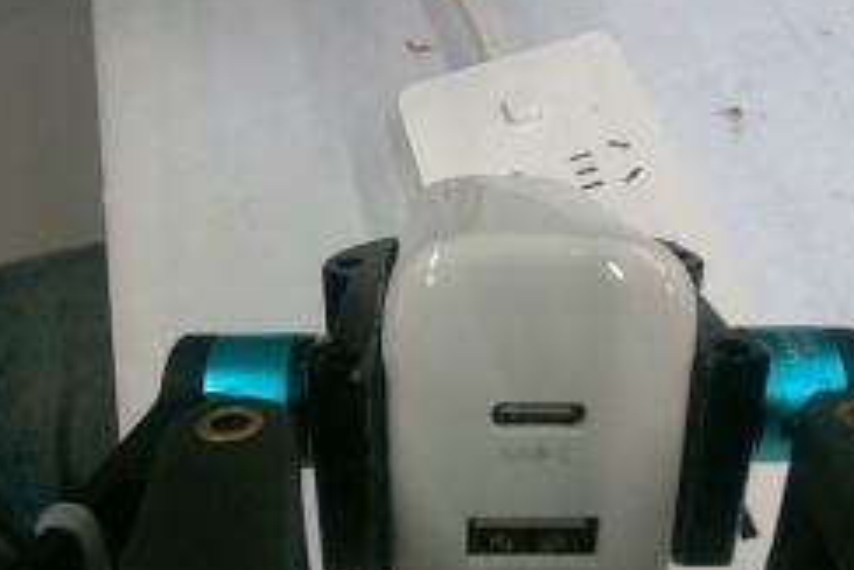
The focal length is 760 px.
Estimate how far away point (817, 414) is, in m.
0.078
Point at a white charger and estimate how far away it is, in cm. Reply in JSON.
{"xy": [540, 309], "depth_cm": 8.2}
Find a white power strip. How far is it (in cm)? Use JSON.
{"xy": [540, 113], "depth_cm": 27.4}
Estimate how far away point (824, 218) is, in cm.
27.8
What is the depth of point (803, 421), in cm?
7.9
